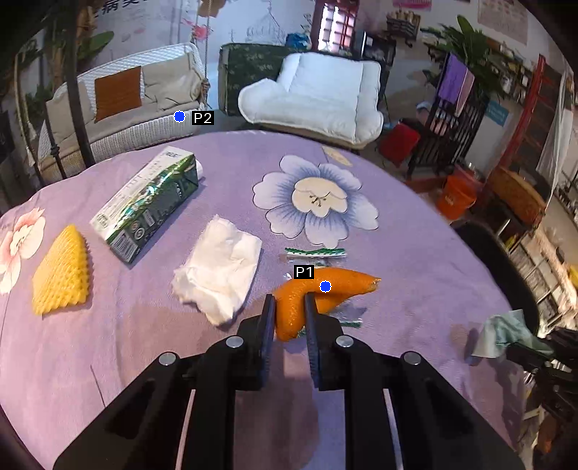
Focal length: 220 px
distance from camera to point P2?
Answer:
90.7 cm
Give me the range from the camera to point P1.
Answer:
12.6 cm
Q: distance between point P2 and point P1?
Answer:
119.2 cm
